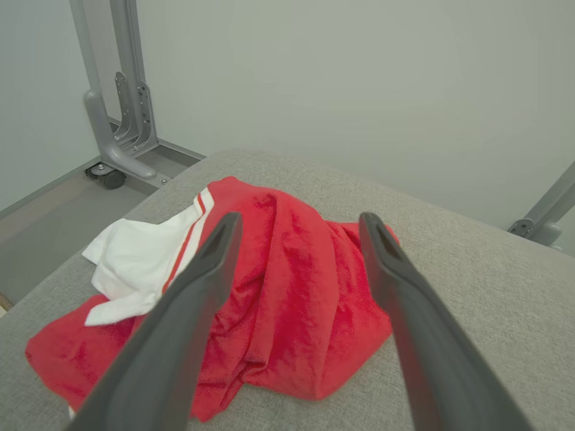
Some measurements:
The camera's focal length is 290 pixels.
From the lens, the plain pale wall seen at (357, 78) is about 53 centimetres away.
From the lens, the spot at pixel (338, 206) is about 31 centimetres away.
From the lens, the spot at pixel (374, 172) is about 64 centimetres away.
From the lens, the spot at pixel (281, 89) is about 61 centimetres away.
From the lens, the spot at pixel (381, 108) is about 55 centimetres away.
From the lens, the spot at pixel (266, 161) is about 38 centimetres away.
